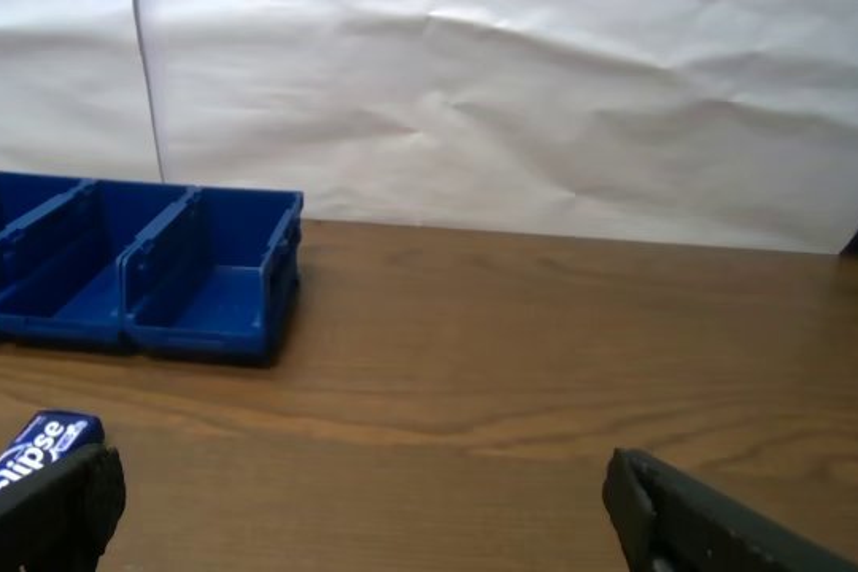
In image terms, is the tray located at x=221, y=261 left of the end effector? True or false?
true
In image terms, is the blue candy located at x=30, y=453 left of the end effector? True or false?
true
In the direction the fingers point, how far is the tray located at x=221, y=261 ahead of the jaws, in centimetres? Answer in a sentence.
The gripper's remaining advance to be level with the tray located at x=221, y=261 is 37.8 centimetres.
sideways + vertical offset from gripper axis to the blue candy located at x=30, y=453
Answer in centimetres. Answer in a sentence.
In the end effector's frame, pointing the fingers straight at the blue candy located at x=30, y=453 calls for a shift of 18.0 centimetres to the left and 13.0 centimetres down.
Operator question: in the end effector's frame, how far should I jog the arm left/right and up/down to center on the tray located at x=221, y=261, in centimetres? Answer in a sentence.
To center the tray located at x=221, y=261 on the tool axis, the gripper moves 14.9 centimetres to the left and 13.8 centimetres down.
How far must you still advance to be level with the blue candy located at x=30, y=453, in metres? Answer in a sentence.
Along the gripper's pointing direction, the blue candy located at x=30, y=453 lies ahead of the fingertips by 0.122 metres.
